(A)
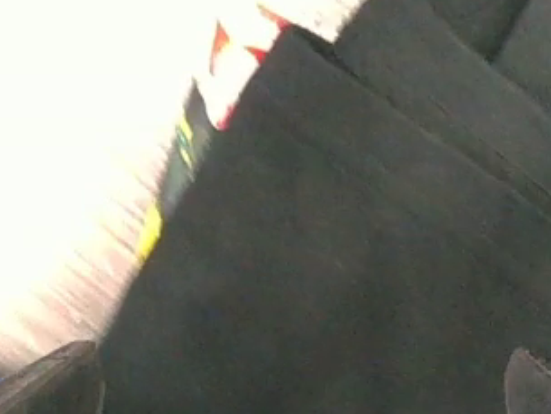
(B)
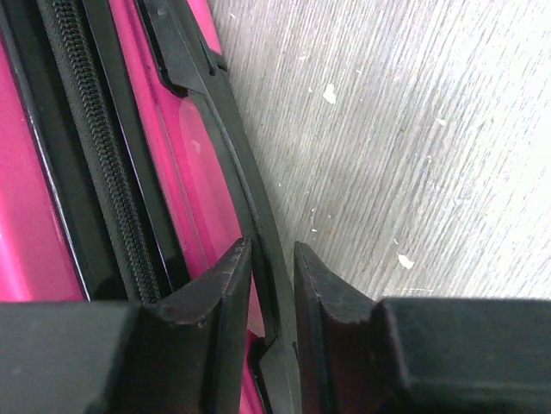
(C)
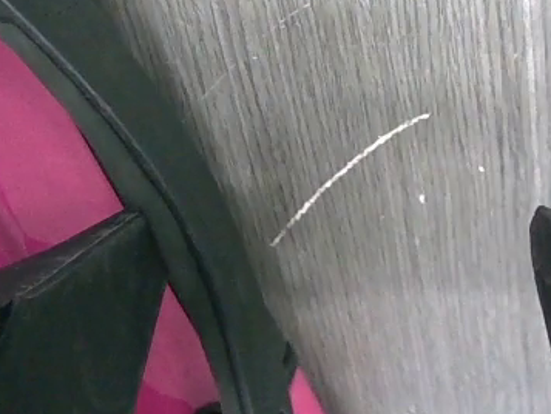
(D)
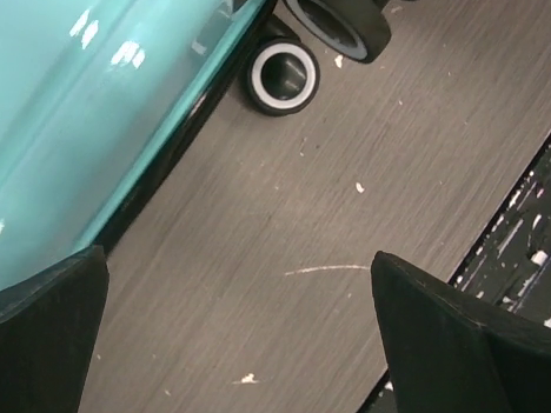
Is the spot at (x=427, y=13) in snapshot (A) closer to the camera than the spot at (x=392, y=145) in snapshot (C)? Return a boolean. True
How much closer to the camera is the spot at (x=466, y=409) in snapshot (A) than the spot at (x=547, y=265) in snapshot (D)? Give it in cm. 23.8
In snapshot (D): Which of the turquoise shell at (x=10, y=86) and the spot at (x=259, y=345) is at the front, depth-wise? turquoise shell at (x=10, y=86)
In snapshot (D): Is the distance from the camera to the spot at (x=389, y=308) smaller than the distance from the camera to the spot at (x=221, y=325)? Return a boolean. True
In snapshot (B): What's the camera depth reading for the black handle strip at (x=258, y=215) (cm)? 15.6
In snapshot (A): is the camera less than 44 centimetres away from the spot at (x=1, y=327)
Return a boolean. True
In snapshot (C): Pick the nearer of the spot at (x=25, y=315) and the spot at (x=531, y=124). spot at (x=25, y=315)
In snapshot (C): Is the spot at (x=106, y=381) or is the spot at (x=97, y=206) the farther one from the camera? spot at (x=97, y=206)
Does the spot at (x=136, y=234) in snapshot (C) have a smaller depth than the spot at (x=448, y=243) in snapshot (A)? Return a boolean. True
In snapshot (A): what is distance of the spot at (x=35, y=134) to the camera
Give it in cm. 21.6
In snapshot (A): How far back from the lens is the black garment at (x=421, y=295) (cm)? 18.7
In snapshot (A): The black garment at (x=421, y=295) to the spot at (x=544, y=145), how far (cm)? 4.9
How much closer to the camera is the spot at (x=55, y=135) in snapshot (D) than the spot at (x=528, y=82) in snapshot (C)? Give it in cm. 3.2
